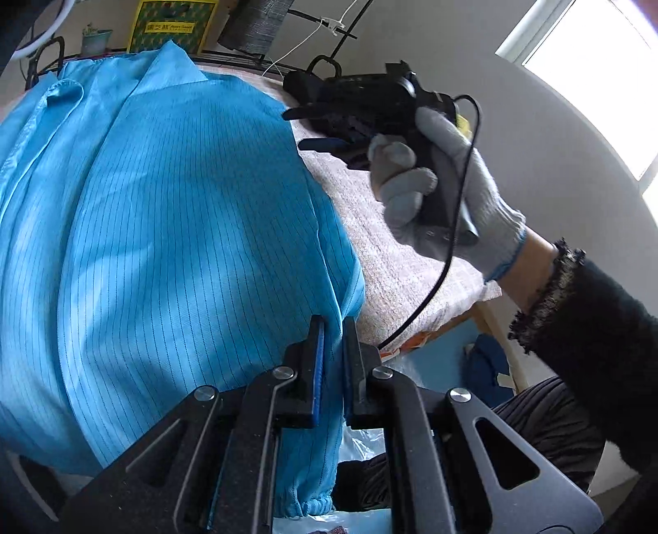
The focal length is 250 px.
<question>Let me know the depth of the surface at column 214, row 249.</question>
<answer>14.9cm</answer>
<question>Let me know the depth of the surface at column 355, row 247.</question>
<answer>24.6cm</answer>
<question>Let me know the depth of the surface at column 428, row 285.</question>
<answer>27.0cm</answer>
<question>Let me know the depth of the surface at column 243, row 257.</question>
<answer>15.5cm</answer>
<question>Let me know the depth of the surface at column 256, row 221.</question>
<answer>17.7cm</answer>
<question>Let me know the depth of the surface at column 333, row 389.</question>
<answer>9.4cm</answer>
